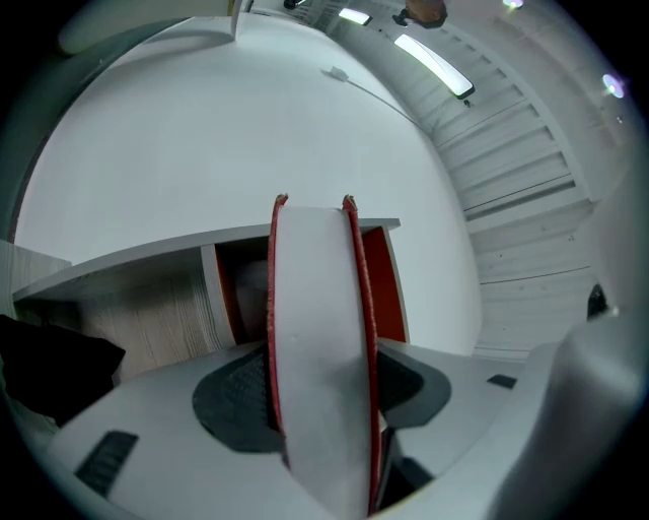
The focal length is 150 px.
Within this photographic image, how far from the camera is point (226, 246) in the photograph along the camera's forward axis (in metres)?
0.121

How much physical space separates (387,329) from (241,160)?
41.9cm

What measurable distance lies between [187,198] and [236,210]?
0.318ft

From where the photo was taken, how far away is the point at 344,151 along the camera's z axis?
0.415 metres

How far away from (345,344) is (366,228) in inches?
6.17

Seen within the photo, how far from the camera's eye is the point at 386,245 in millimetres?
207

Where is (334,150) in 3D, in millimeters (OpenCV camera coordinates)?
(29, -320, 394)

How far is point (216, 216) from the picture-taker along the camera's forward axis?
0.742 ft

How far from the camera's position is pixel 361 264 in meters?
0.102

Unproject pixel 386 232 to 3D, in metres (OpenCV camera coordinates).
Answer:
(0.091, -0.041, 0.212)

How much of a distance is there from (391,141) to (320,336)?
897 mm

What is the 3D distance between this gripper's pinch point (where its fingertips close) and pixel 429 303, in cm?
56.0

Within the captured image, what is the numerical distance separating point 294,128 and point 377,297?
468 mm

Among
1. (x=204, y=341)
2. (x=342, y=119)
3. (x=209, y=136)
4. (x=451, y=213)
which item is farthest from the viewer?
(x=451, y=213)

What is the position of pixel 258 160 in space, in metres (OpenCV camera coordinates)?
(-0.141, -0.211, 0.279)

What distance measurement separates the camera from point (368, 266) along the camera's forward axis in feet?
0.779

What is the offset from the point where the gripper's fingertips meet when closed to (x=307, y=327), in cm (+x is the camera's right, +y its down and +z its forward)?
(-1.8, -1.2, -2.2)

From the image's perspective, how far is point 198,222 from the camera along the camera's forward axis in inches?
8.27

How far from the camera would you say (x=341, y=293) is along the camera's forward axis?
3.76 inches

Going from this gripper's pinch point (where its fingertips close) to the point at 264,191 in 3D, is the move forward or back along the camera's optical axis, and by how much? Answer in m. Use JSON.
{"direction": "forward", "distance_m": 0.165}

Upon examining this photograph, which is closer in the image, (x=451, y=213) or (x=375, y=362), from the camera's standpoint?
(x=375, y=362)

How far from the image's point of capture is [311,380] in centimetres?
7.7

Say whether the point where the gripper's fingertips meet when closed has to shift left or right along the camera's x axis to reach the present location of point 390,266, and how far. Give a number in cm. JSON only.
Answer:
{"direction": "right", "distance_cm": 8.6}

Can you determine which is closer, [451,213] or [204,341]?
[204,341]

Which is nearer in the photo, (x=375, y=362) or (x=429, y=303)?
(x=375, y=362)

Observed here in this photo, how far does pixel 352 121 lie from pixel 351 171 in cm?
31.2

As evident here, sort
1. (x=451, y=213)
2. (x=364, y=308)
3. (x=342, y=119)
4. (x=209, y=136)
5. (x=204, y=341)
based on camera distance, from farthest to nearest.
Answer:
(x=451, y=213) → (x=342, y=119) → (x=209, y=136) → (x=204, y=341) → (x=364, y=308)
